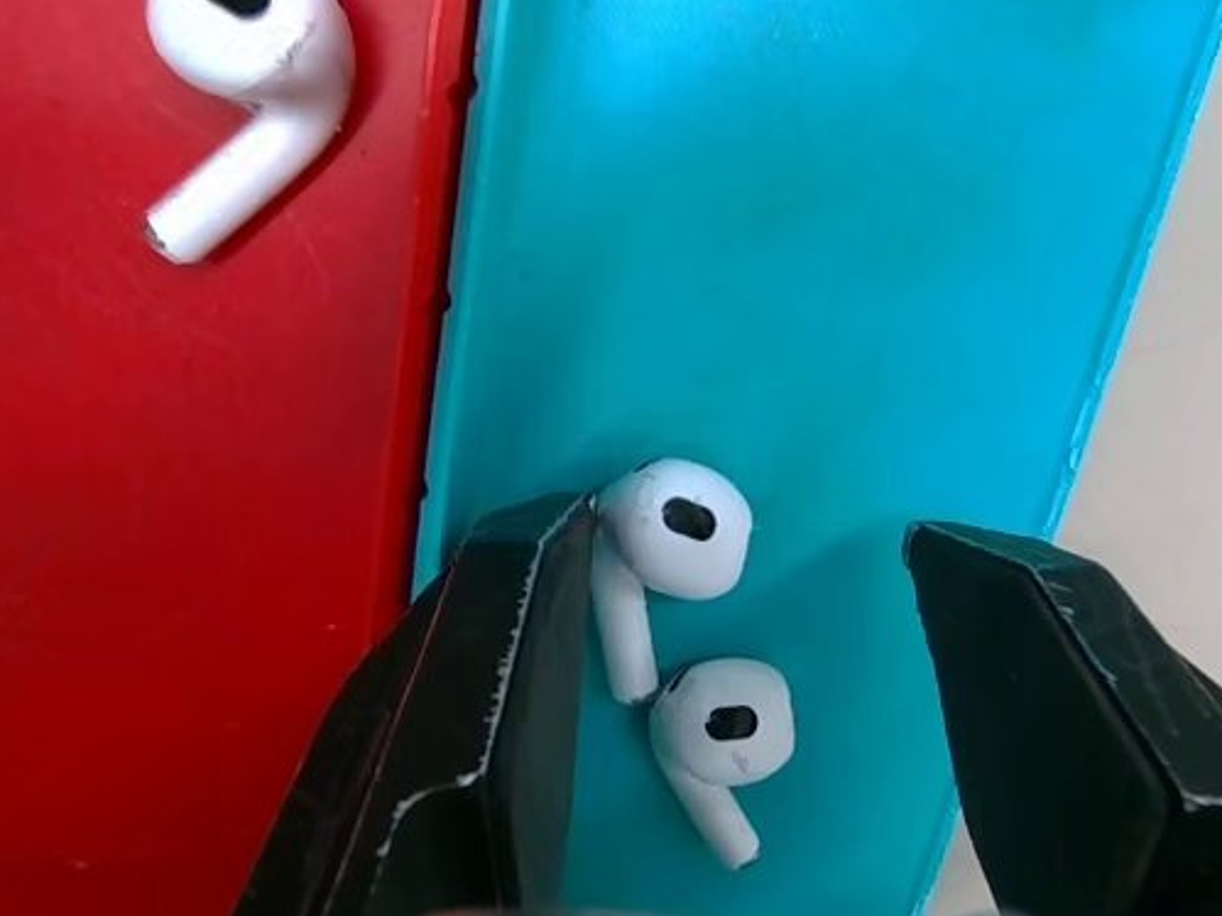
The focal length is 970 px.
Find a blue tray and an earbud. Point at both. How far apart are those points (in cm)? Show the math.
Blue tray: at (819, 170), depth ≈ 10.1 cm
Earbud: at (246, 20), depth ≈ 8.1 cm
Offset in the image plane ≈ 5.1 cm
Depth offset = 10.1 - 8.1 = 2.0 cm
Straight-line distance = √(offset in the image plane² + depth offset²) = √(5.1² + 2.0²) = 5.5 cm
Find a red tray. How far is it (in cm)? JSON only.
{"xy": [165, 469], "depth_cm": 9.8}
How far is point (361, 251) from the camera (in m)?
0.09
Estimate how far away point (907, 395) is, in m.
0.11
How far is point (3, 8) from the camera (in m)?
0.09
